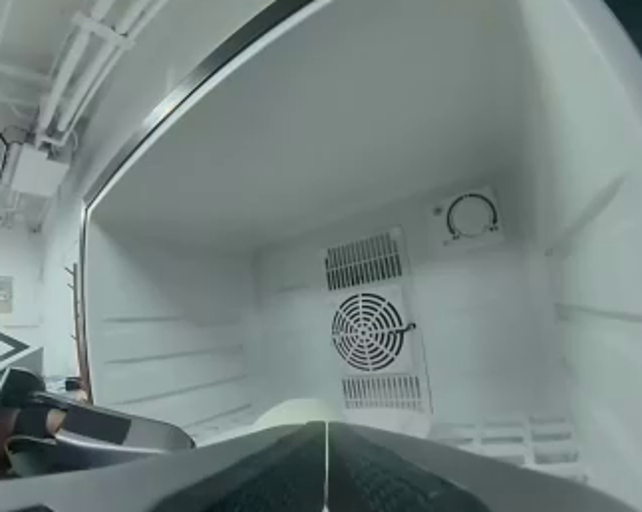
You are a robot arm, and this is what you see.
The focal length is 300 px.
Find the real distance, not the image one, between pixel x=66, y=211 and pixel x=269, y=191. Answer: 362.7 cm
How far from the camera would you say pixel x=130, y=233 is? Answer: 28.8 cm
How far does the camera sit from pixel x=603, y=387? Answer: 9.8 cm
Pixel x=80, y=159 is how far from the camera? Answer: 252.6 cm
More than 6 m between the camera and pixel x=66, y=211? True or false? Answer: false
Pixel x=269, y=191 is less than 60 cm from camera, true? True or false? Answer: true
